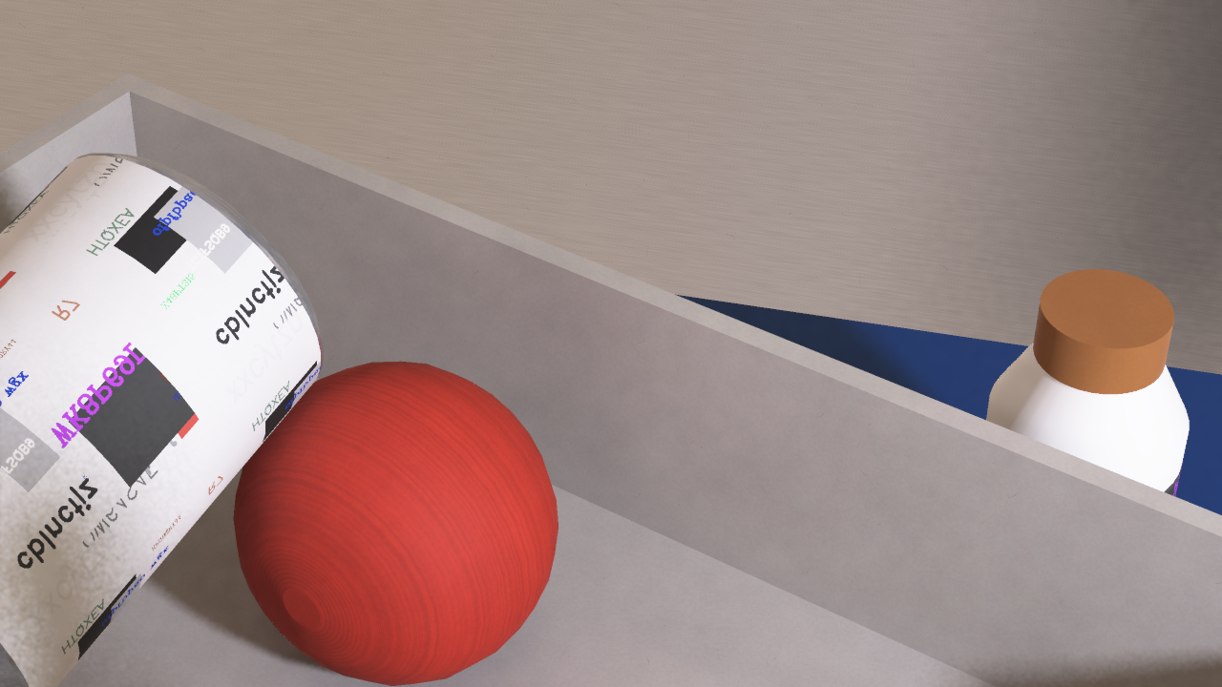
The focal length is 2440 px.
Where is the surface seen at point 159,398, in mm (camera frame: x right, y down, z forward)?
(-94, 11, 509)

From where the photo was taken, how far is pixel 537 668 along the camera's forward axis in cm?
59.2

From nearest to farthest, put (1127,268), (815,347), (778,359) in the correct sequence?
(778,359) < (815,347) < (1127,268)

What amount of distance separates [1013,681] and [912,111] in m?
1.456

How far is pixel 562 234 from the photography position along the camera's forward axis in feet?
6.103

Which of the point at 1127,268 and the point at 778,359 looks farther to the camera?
the point at 1127,268

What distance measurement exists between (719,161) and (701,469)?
134.7 centimetres

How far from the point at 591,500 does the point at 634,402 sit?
4.1 cm

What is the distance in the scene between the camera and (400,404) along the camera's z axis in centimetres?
55.1

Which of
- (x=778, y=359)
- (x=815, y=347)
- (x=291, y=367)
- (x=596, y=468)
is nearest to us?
(x=291, y=367)

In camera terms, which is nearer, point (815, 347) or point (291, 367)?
point (291, 367)

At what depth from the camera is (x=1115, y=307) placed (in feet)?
1.808

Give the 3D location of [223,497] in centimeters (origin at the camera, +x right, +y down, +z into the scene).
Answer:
(-10.1, 4.0, 63.9)

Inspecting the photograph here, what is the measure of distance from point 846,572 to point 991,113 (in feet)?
4.766

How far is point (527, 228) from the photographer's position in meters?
1.865

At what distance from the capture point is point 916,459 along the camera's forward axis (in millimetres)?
566

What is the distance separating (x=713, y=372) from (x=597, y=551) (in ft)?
0.214

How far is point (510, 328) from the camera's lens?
62.3 centimetres

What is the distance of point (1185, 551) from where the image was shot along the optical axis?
1.754 ft

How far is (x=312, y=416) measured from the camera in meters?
0.554

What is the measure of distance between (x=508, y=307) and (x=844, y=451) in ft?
0.320

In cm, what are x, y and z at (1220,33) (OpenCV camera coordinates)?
(52.8, -26.8, 211.6)

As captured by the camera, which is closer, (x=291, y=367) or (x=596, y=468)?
(x=291, y=367)
